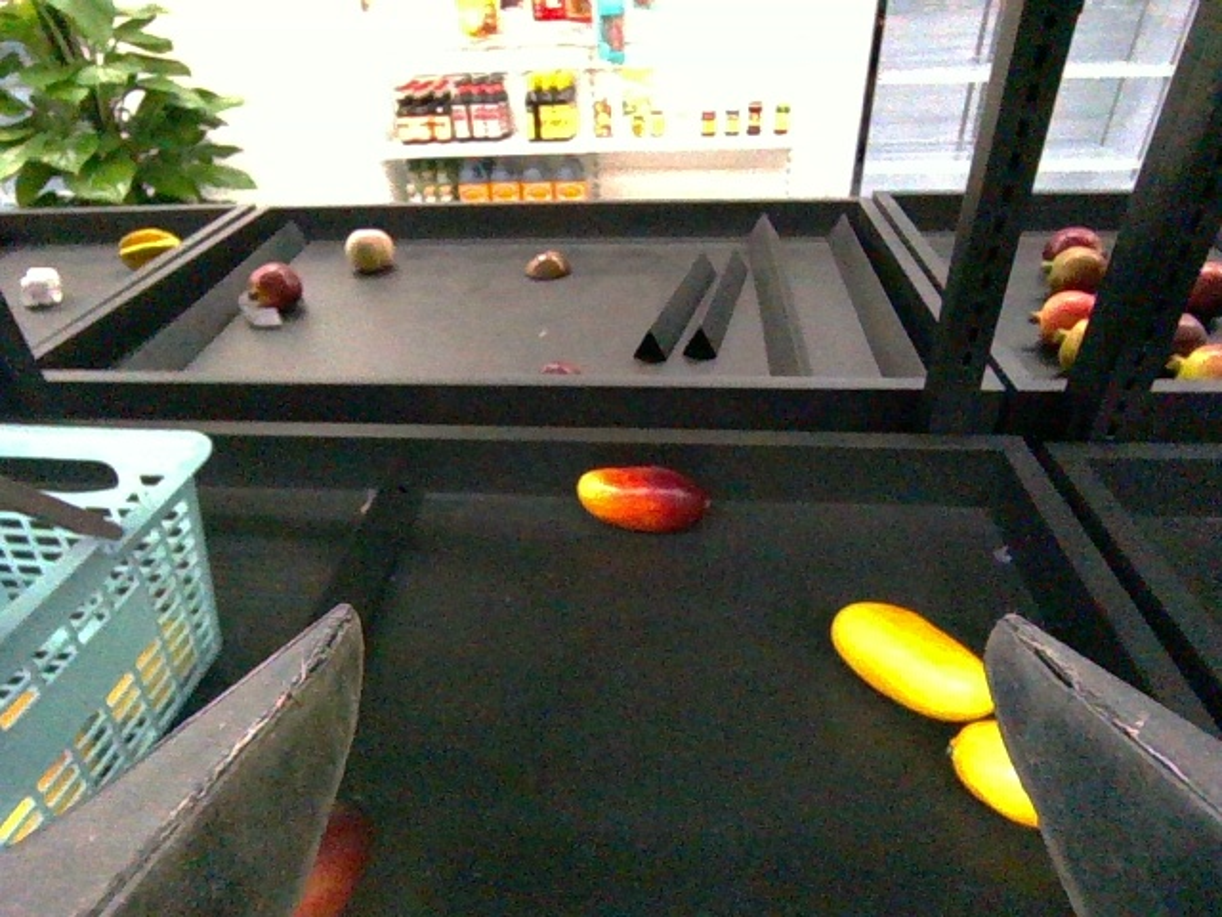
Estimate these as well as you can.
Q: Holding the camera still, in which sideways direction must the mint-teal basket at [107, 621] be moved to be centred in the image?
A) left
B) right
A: B
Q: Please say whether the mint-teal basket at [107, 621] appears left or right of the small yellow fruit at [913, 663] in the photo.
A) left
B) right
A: A
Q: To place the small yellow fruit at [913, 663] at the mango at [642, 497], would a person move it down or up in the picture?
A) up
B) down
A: A
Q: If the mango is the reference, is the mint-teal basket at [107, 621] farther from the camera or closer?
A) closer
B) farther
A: A
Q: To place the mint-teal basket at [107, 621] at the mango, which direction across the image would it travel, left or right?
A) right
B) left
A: A
